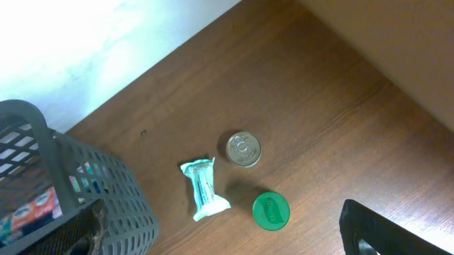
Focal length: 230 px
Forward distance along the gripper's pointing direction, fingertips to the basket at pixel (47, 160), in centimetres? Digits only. 16.7
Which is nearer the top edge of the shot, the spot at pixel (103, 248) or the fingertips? the fingertips
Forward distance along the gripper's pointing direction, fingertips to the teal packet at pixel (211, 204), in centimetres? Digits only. 27.9
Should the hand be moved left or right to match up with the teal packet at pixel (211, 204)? left
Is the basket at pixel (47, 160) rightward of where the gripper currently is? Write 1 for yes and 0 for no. 0
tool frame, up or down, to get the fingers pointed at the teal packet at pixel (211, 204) down
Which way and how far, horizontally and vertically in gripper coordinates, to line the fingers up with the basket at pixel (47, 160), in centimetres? 22.1 left, then 8.4 down
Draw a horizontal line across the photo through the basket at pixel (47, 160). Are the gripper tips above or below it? below
